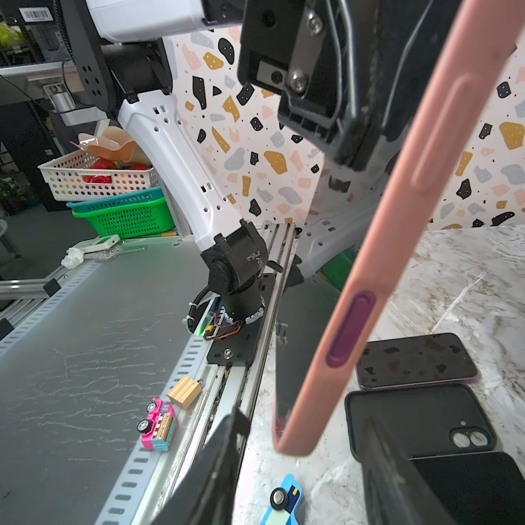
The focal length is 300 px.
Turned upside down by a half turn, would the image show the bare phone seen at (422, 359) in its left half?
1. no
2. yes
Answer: 2
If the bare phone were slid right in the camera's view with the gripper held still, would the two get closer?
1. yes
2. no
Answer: 2
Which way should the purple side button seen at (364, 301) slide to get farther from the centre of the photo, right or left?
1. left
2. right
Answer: 2
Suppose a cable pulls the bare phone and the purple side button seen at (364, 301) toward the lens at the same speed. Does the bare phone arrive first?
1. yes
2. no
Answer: 2
